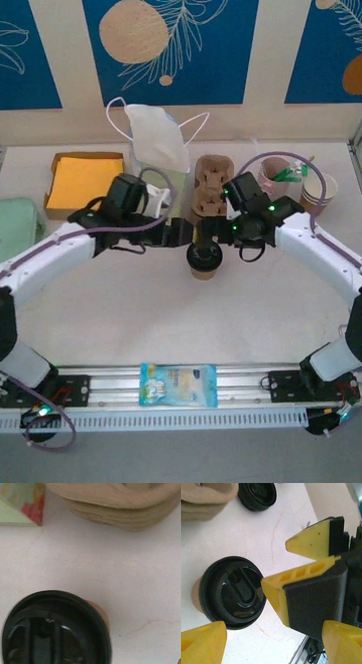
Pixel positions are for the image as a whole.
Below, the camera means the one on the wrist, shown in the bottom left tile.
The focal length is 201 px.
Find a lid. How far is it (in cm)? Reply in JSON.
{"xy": [56, 649], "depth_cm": 13.3}
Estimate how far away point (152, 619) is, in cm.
21.2
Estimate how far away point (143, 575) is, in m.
0.213
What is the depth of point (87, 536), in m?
0.229
